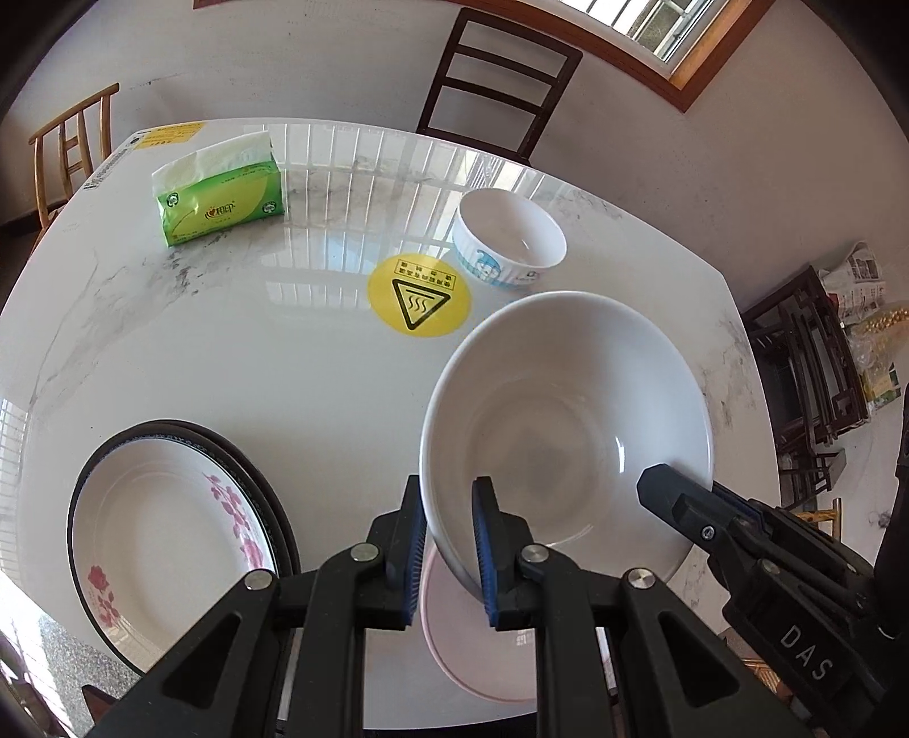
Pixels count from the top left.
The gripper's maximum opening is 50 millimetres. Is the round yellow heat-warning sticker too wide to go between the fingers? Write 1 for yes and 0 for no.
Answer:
1
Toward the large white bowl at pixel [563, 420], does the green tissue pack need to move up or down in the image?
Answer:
Down
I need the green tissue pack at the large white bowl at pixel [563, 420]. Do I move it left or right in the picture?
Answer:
Right
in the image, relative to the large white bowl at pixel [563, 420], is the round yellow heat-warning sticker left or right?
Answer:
Left
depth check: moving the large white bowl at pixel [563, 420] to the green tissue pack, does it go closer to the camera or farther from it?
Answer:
Farther
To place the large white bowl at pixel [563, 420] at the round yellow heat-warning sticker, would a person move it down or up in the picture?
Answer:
Up
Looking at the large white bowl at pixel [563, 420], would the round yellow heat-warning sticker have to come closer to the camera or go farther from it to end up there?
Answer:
Closer
